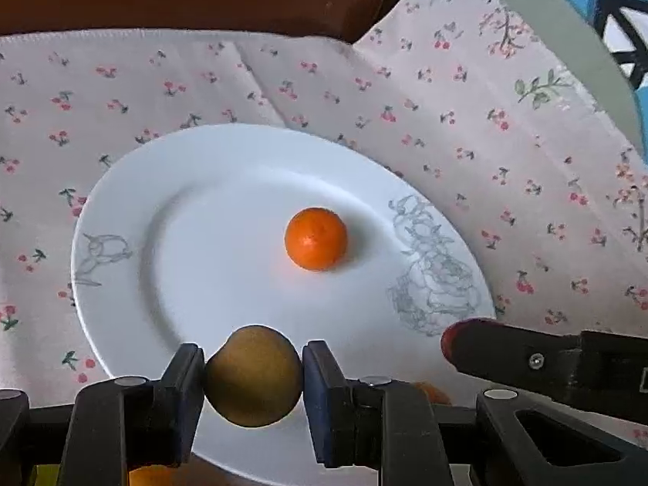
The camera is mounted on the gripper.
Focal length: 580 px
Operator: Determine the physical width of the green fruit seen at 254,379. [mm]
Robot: approximately 24 millimeters
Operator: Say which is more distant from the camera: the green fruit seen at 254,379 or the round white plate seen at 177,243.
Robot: the round white plate
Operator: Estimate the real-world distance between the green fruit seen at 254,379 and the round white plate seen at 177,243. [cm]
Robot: approximately 13.2 centimeters
